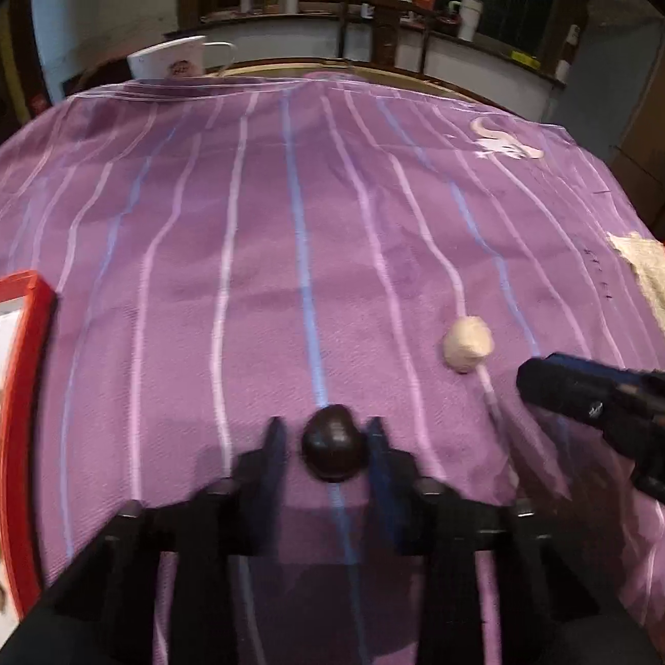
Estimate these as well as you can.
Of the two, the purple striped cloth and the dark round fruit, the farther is the purple striped cloth.
